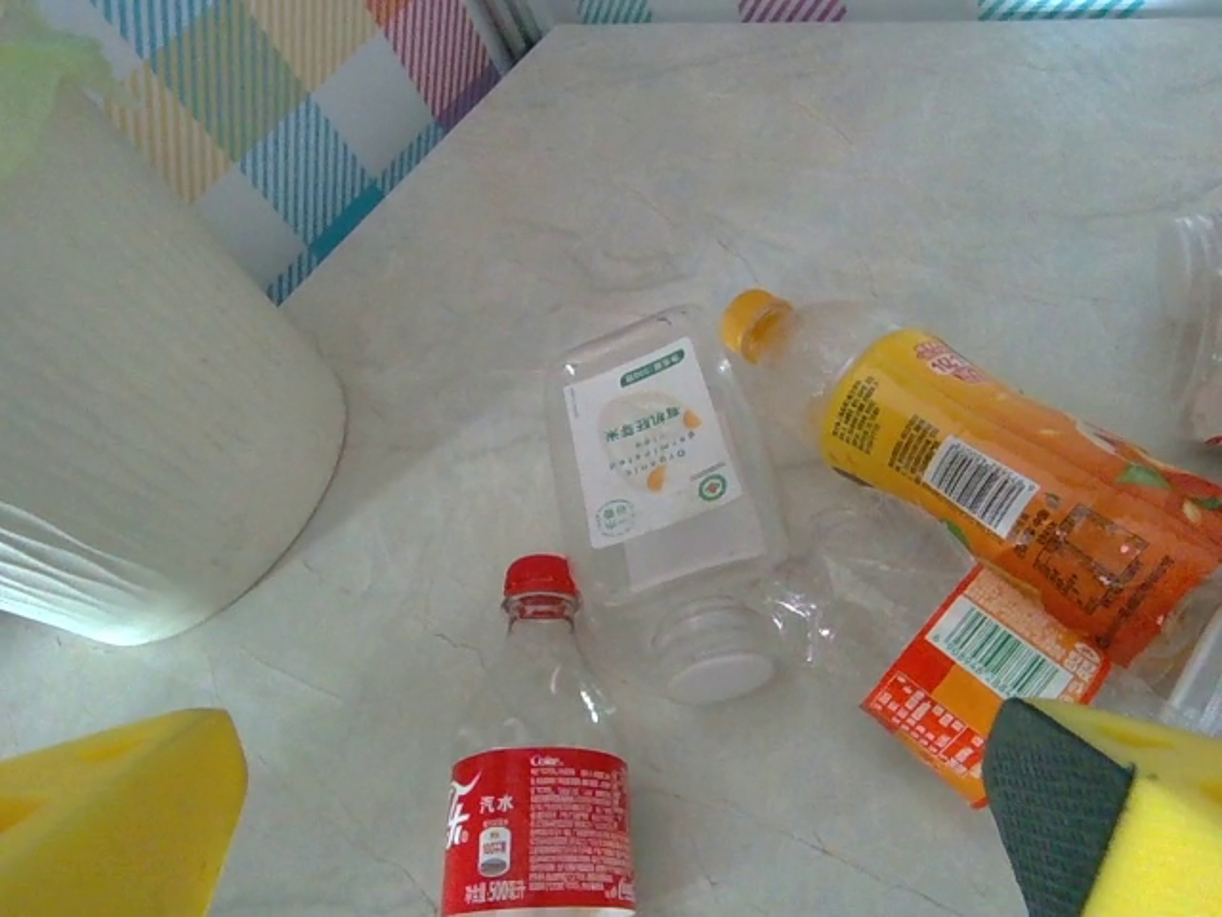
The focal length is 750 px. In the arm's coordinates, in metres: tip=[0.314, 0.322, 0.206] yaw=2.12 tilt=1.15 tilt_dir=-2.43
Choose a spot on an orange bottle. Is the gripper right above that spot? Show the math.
Orange bottle: pixel (993, 469)
Where the gripper would land: below the image
Gap right in the image ≈ 0.080 m
Gap up in the image ≈ 0.112 m
Image right, in the arm's axes = (cos(yaw), sin(yaw)) = (cos(2.12), sin(2.12)) = (-0.522, 0.853)
Image up, in the arm's axes = (-sin(yaw), cos(yaw)) = (-0.853, -0.522)
Move = gap right × image right + gap up × image up = 0.080 × (-0.522, 0.853) + 0.112 × (-0.853, -0.522) = (-0.137, 0.010) m
Goal = tip + move = (0.314, 0.322) + (-0.137, 0.010) = (0.177, 0.332) m
Distance to move = √((-0.137)² + 0.010²) = 0.137 m
Lined up (within 0.02 m)? 0.137 ≥ 0.02, so no
